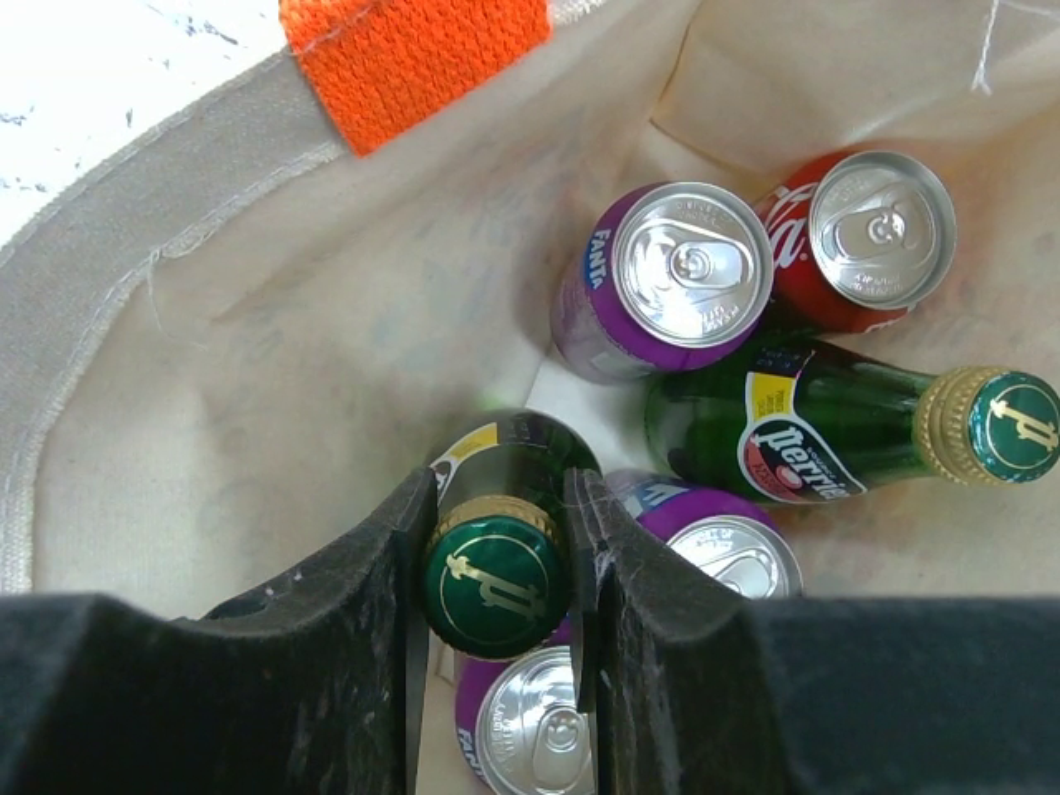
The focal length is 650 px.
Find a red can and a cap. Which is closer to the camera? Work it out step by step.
Red can: pixel (863, 222), depth: about 22.3 cm
Cap: pixel (494, 562), depth: about 10.9 cm
Compare the depths: 10.9 < 22.3
Closer: cap
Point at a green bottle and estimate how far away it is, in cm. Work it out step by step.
Location: (797, 421)
Opposite edges: (852, 353), (852, 494)
Size in the image = 494 - 353 = 141 px
Real size: about 4.5 cm
Depth = focal length * real size / size in the image = 650 * 4.5 / 141 = 20.7 cm
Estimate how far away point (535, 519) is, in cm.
11.4
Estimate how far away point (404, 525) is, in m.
0.107
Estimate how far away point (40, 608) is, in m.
0.034
